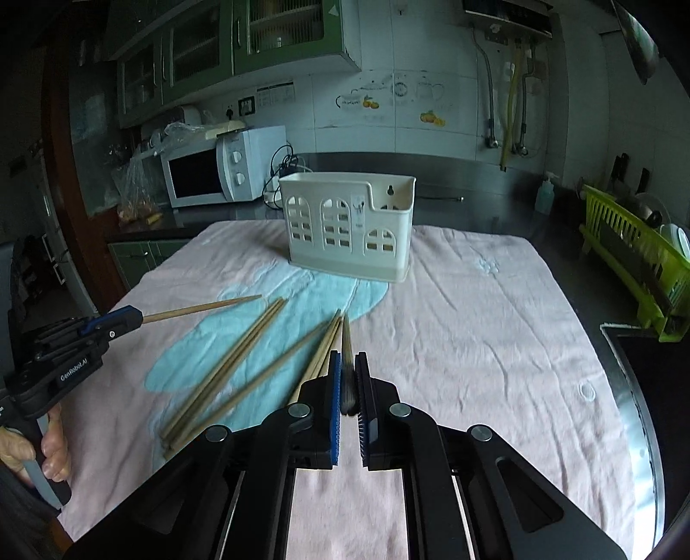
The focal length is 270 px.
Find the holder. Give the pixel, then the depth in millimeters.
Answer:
[347,224], 353 millimeters

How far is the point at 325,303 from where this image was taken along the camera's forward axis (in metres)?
0.35

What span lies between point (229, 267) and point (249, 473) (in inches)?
17.37

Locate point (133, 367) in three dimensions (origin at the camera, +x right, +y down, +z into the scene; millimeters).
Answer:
(-272, 96, 253)

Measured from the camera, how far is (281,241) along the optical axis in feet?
1.69

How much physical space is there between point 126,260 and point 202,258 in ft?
2.60

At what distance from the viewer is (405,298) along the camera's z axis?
13.71 inches

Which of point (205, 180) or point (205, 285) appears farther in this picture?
point (205, 180)

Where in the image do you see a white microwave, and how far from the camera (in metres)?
(224, 170), 0.738 metres

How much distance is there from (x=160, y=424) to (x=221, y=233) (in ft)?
1.59

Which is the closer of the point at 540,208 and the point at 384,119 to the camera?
the point at 540,208

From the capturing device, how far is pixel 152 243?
2.564 feet

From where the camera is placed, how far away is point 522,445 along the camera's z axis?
169 millimetres

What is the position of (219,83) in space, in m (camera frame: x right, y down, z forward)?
(-0.436, -0.737, 0.635)

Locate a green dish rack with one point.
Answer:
[634, 258]

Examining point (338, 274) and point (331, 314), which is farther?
point (338, 274)

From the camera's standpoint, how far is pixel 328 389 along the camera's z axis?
0.09 metres

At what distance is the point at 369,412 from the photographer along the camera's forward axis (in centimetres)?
7.3

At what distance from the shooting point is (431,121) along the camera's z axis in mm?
832

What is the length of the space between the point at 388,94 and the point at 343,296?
2.980 ft
